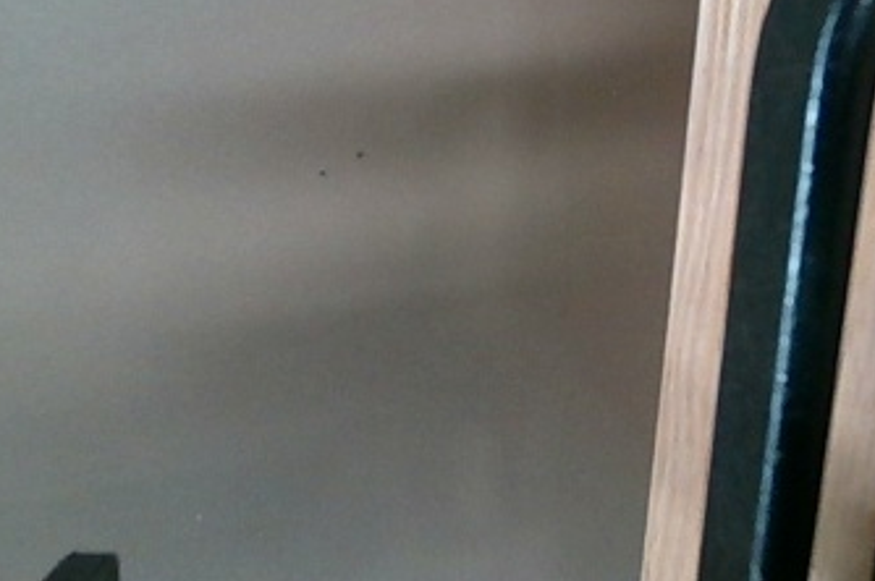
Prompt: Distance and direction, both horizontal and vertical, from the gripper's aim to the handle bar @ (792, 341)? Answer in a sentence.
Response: You'd go 41 mm to the right and 49 mm up.

